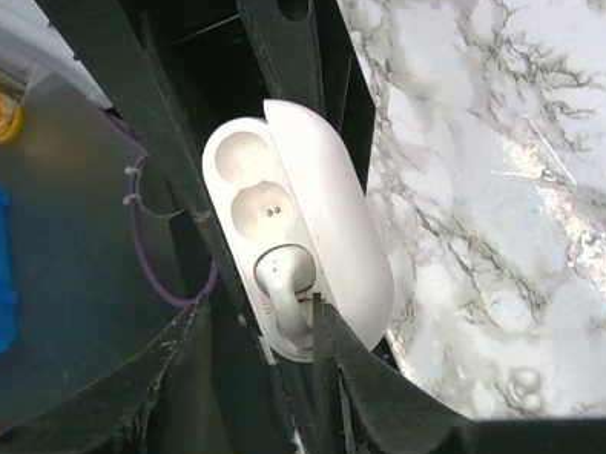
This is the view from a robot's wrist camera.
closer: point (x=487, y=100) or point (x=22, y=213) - Point (x=487, y=100)
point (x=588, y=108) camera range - 46.7 centimetres
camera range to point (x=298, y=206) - 13.7 centimetres
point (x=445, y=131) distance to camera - 51.2 centimetres
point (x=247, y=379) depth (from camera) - 51.4 centimetres
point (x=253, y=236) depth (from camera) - 15.7 centimetres
